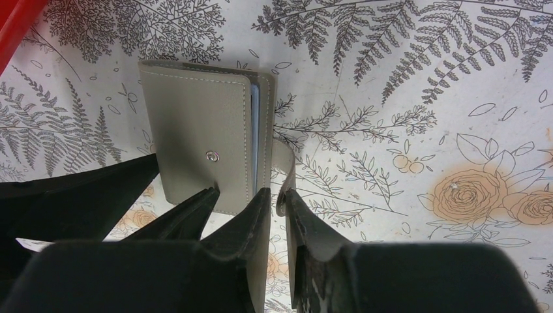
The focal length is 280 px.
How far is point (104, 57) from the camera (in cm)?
18.0
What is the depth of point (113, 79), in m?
0.19
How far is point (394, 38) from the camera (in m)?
0.14
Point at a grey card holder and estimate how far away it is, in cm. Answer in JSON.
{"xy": [196, 94], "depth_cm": 15.6}
